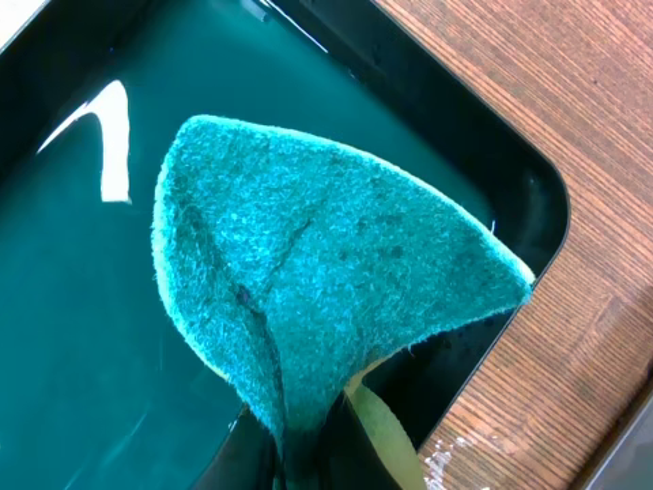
[INFO] the small black tray @ x=14, y=300 depth value: 165mm
[INFO] the folded green sponge @ x=313, y=272 camera depth: 81mm
[INFO] dist the small black tray @ x=14, y=300 to the spot at pixel x=30, y=121: 69mm
[INFO] farther from camera (the spot at pixel x=223, y=349 vs the spot at pixel x=30, y=121): the spot at pixel x=30, y=121
